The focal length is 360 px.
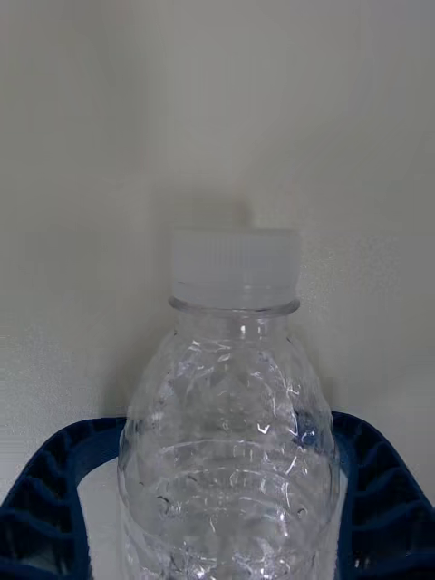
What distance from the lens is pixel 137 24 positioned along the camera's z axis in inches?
4.27

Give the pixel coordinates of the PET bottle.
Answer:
(231, 426)

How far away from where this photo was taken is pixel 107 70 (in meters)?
0.110

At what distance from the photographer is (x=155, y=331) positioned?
123 mm

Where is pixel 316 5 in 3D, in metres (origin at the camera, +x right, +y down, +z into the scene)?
(0.031, -0.088, 0.109)

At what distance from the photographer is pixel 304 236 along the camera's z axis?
0.394 ft

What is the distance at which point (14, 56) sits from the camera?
0.109 m

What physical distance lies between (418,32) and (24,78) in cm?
12.4

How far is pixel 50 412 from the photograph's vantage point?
12.7 centimetres

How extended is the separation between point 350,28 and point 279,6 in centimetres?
2.3

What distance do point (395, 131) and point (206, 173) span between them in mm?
63

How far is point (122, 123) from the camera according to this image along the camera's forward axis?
0.113 metres

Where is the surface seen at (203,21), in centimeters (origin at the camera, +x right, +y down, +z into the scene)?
(-0.4, -8.4, 10.9)

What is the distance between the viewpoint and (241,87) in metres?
0.112

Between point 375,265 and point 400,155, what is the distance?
3.7 cm
